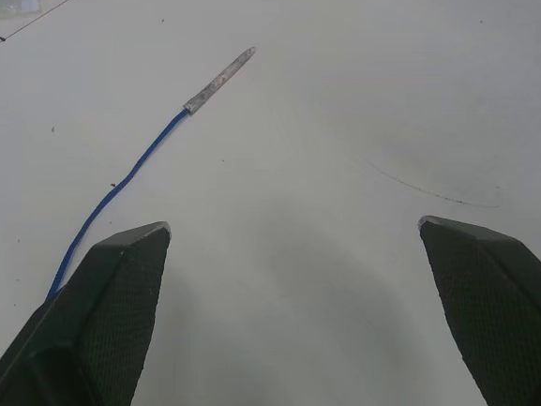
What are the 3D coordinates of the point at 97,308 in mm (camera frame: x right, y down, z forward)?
(-28, 17, 60)

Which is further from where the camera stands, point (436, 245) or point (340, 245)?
point (340, 245)

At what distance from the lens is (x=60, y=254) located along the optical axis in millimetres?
158

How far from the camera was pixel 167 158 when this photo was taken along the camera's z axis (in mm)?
180

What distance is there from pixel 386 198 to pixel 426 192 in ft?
0.06

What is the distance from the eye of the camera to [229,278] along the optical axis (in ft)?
0.47

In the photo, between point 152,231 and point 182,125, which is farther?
point 182,125

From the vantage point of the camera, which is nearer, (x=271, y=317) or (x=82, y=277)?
(x=82, y=277)

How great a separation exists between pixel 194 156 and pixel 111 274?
0.12 m

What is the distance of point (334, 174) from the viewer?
0.17 m

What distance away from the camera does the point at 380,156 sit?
0.17 meters

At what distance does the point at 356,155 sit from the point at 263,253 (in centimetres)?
6.3

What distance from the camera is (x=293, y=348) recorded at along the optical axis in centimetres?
12.9

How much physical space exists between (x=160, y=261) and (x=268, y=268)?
0.06 meters

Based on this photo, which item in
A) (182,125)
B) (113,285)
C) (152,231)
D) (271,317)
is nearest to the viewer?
(113,285)

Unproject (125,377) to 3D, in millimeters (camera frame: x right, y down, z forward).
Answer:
(-28, 34, 71)

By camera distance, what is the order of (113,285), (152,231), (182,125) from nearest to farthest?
(113,285) < (152,231) < (182,125)

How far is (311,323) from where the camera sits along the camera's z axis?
13.3 cm

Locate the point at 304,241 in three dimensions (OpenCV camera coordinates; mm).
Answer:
(14, 15, 151)

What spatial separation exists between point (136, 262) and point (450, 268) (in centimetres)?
7.1

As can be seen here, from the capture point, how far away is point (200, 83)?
0.20m

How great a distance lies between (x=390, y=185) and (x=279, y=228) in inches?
2.05

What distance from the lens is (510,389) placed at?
67mm
